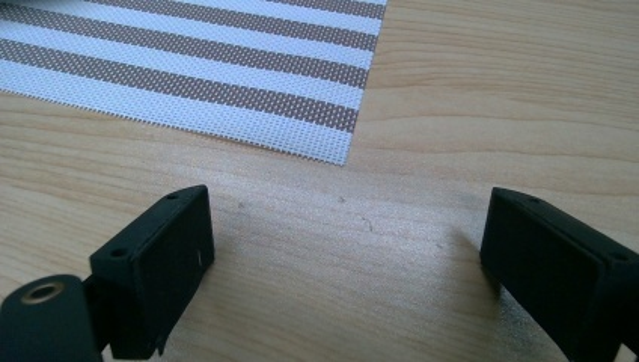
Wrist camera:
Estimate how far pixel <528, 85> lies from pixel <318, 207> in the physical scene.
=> approximately 10.5 cm
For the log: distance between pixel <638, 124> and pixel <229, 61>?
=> approximately 16.7 cm
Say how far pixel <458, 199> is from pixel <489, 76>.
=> approximately 6.3 cm
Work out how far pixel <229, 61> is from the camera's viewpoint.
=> approximately 14.0 cm
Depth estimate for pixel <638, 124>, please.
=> approximately 12.8 cm
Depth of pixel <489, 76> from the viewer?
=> approximately 13.9 cm
